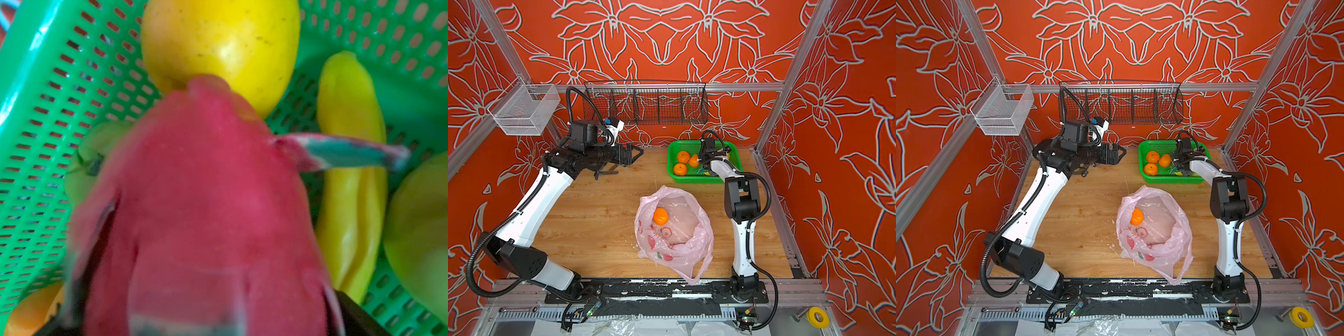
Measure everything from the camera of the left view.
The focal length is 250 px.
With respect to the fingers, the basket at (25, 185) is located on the left.
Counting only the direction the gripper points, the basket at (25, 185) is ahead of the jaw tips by 6.8cm.
